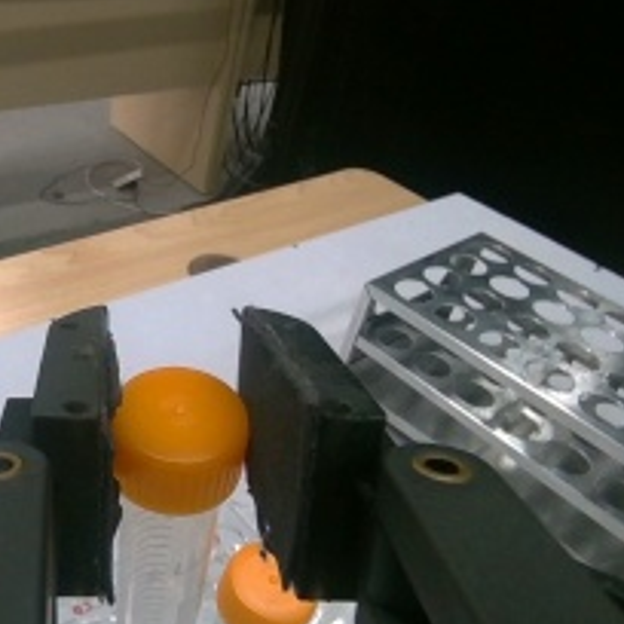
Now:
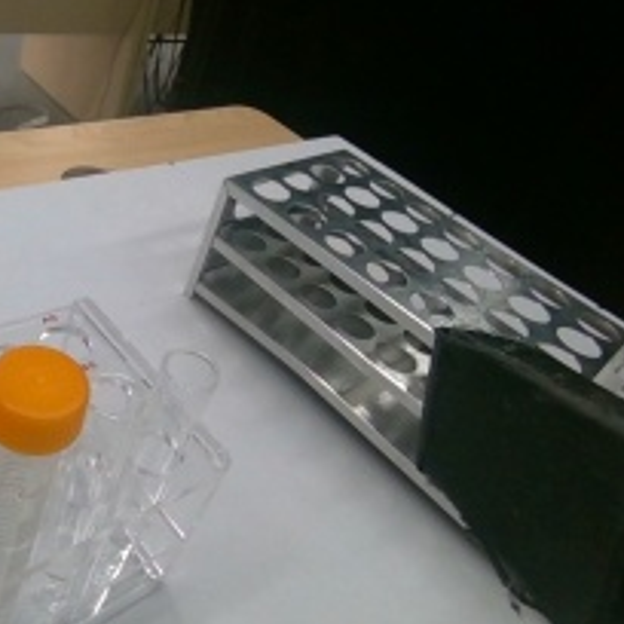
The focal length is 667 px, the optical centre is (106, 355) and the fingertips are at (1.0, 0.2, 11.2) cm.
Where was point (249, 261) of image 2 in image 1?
[393, 358]
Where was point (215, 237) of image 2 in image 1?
[358, 336]
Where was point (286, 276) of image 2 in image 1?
[433, 373]
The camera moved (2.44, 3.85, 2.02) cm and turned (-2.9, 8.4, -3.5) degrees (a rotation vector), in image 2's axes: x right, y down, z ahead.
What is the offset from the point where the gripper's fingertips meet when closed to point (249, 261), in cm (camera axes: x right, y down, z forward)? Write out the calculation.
Match in image 1: (393, 358)
Lens distortion: small
With the camera's turn undone = (393, 358) rotated by (2.9, -8.4, 3.5) degrees = (284, 339)
Shift in y = 339 - 261 = 78 px
Pixels from centre = 339 - 355 = -16 px
Depth = (focal length * move down - pixels from centre * move ahead) / shift = (667 * 3.85 - (-16) * 2.02) / 78 = (2567.95 - (-32.32)) / 78 = 2600.27 / 78 = 33.3 cm
Right of the camera = (x - centre x) * depth / focal length = (249 - 106) * 33.3 / 667 = 7.1 cm
Down from the camera = (y - centre y) * depth / focal length = (261 - 355) * 33.3 / 667 = -4.7 cm
Offset = (right, down, depth) - fingertips = (7.1, -4.7, 33.3) - (1.0, 0.2, 11.2) = (6.1, -4.9, 22.1) cm
If I closed now, would that point be between the fingertips? no
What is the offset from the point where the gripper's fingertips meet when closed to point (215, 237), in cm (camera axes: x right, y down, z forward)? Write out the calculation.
Match in image 1: (358, 336)
Lens distortion: small
With the camera's turn undone = (358, 336) rotated by (2.9, -8.4, 3.5) degrees = (253, 316)
Shift in y = 316 - 237 = 79 px
Pixels from centre = 316 - 355 = -39 px
Depth = (focal length * move down - pixels from centre * move ahead) / shift = (667 * 3.85 - (-39) * 2.02) / 79 = (2567.95 - (-78.78)) / 79 = 2646.73 / 79 = 33.5 cm
Right of the camera = (x - centre x) * depth / focal length = (215 - 106) * 33.5 / 667 = 5.5 cm
Down from the camera = (y - centre y) * depth / focal length = (237 - 355) * 33.5 / 667 = -5.9 cm
Offset = (right, down, depth) - fingertips = (5.5, -5.9, 33.5) - (1.0, 0.2, 11.2) = (4.5, -6.1, 22.3) cm
If I closed now, would that point be between the fingertips? no
